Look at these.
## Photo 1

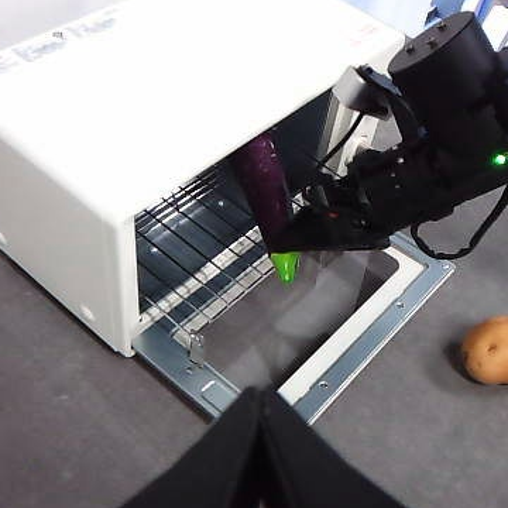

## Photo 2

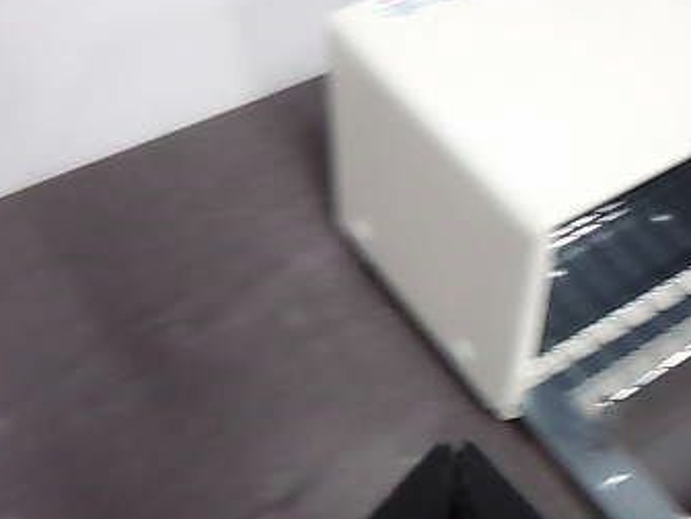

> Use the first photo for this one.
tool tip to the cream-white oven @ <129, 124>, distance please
0.391 m, roughly.
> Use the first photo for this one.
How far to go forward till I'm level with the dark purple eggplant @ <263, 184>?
Roughly 0.438 m ahead of the tips.
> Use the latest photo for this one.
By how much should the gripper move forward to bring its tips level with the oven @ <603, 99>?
Around 0.396 m forward.
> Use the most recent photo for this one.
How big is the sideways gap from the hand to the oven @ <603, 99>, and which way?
Around 0.078 m to the right.
